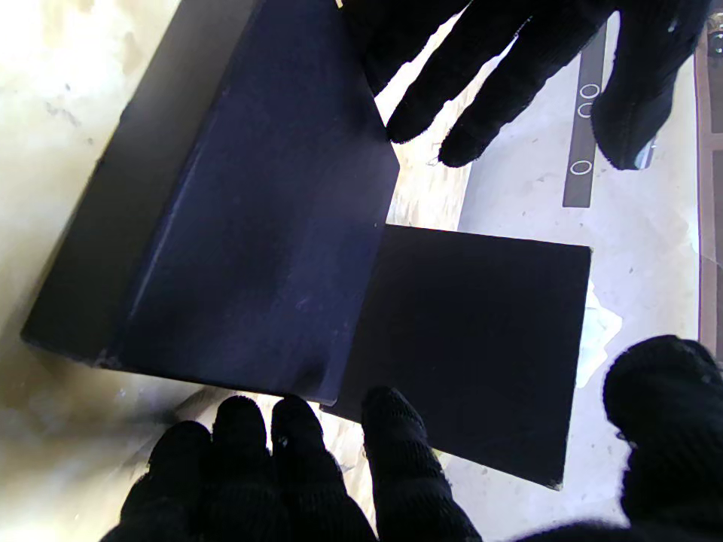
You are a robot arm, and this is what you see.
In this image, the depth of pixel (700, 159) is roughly 24.0 inches.
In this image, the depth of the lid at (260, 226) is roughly 4.4 inches.
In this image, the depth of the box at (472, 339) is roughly 10.5 inches.
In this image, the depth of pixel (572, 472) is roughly 19.4 inches.
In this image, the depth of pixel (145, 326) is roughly 3.3 inches.
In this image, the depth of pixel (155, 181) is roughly 3.3 inches.
